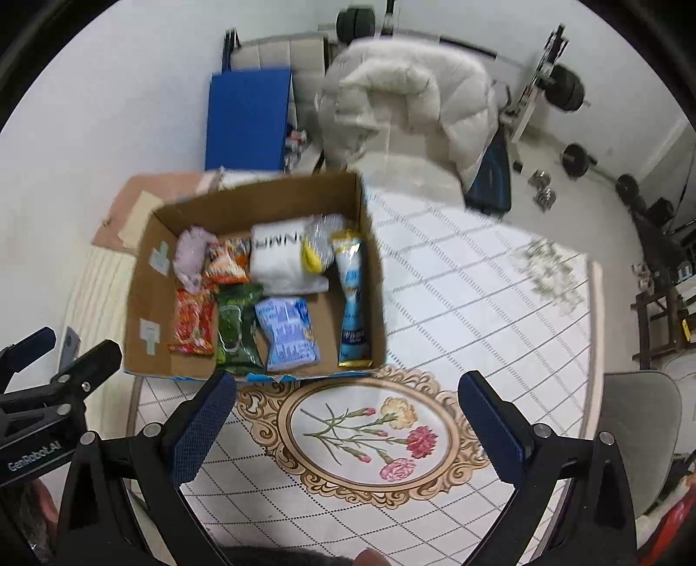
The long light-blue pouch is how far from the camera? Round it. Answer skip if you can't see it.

Approximately 33 centimeters.

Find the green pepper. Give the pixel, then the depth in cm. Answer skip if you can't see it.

skip

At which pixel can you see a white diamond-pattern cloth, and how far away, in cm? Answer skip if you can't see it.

(457, 279), 39 centimeters

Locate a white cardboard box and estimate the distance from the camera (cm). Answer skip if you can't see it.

skip

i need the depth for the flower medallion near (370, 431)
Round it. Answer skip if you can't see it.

Approximately 33 centimeters.

